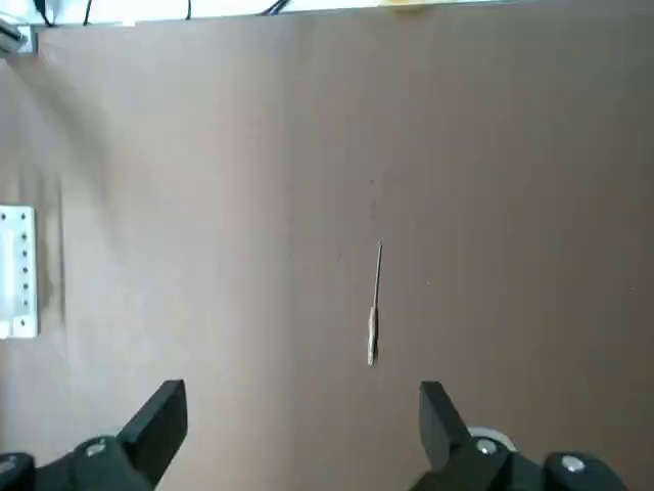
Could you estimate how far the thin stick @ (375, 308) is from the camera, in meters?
0.630
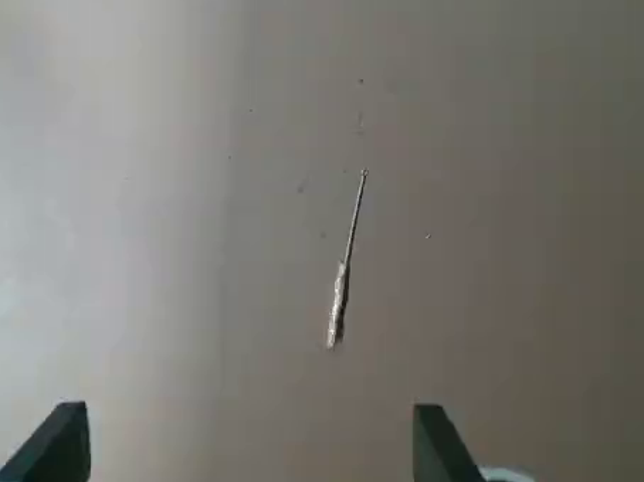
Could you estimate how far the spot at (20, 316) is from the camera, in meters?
0.604
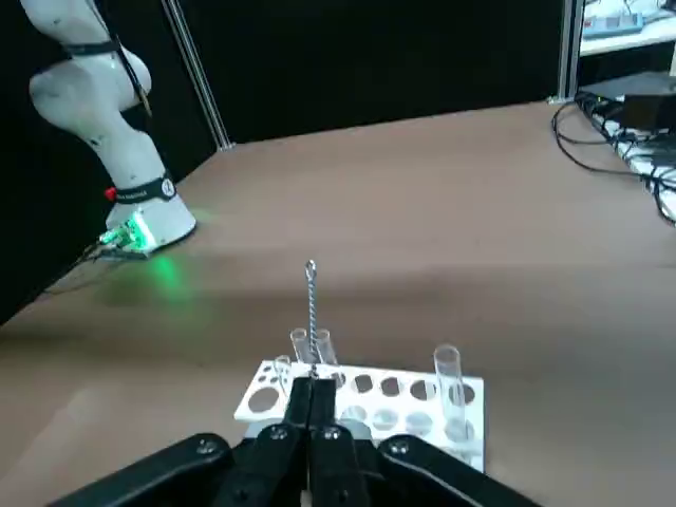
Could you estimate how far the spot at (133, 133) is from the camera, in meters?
0.836
